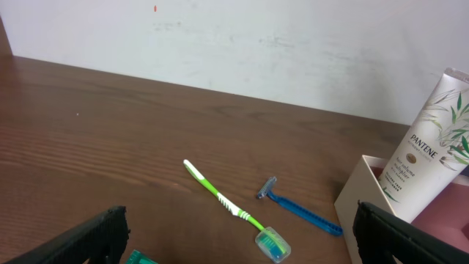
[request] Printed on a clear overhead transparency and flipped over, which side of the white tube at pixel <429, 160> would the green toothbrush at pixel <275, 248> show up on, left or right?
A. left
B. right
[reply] B
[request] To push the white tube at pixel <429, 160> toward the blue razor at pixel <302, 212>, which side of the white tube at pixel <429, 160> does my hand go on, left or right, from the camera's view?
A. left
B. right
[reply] B
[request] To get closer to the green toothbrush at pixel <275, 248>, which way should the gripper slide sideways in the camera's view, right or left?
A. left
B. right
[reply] B
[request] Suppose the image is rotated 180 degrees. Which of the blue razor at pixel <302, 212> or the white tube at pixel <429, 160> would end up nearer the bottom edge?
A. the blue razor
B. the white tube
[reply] B
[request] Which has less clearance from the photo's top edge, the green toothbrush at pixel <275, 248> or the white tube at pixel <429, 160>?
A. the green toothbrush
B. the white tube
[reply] B
